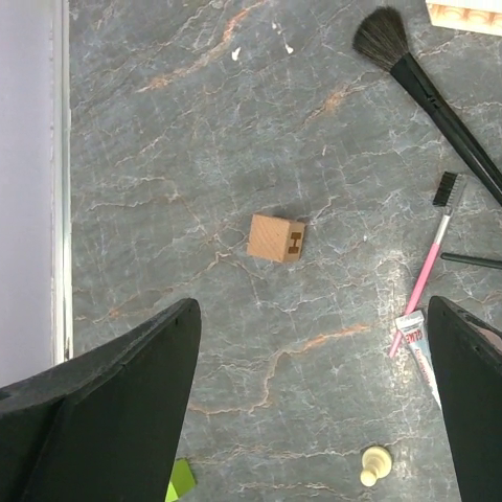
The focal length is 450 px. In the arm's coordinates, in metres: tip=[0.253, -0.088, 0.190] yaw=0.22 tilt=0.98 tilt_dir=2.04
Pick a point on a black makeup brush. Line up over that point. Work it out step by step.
Black makeup brush: pixel (453, 120)
Where the gripper would land: (403, 289)
Error right in the image: about 0.038 m
Error up in the image: about 0.109 m
Image right, in the arm's axes = (cos(yaw), sin(yaw)) = (cos(0.22), sin(0.22)) = (0.976, 0.218)
Image up, in the arm's axes = (-sin(yaw), cos(yaw)) = (-0.218, 0.976)
Move = error right * image right + error up * image up = 0.038 * (0.976, 0.218) + 0.109 * (-0.218, 0.976) = (0.013, 0.115) m
Goal = tip + move = (0.253, -0.088) + (0.013, 0.115) = (0.266, 0.027) m
Distance to move = sqrt(0.013^2 + 0.115^2) = 0.116 m
Lined up before the move (within 0.02 m)? 0.116 >= 0.02, so no
